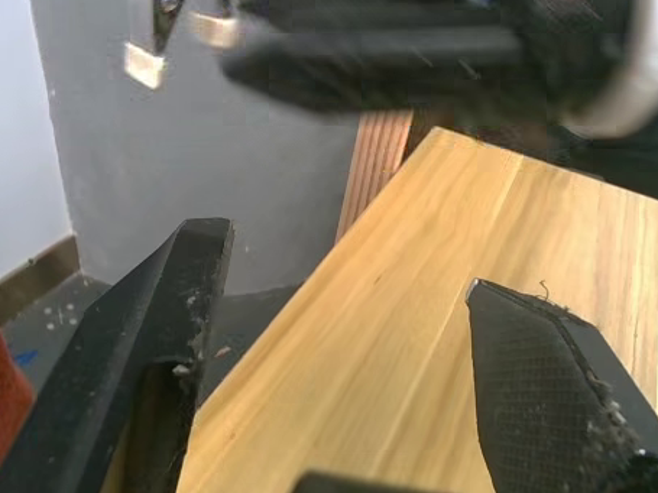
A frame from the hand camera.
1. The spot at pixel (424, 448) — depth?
The camera is 291 mm from the spot at pixel (424, 448).
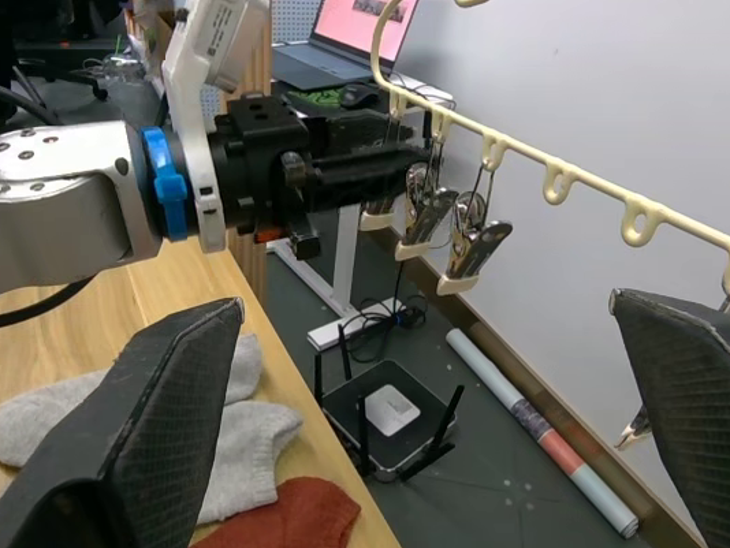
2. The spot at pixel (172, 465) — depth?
The camera is 74 mm from the spot at pixel (172, 465).
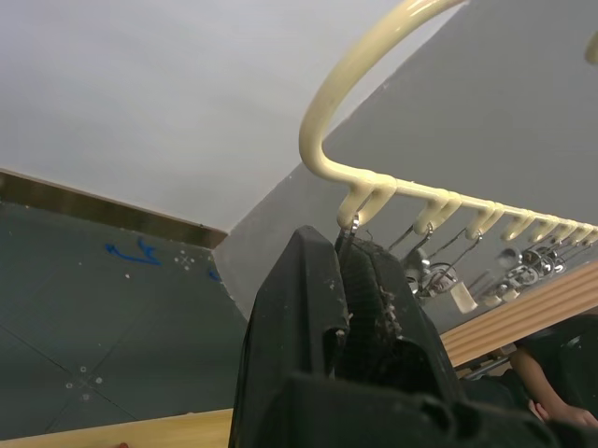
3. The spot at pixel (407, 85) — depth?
The camera is 900 mm from the spot at pixel (407, 85).
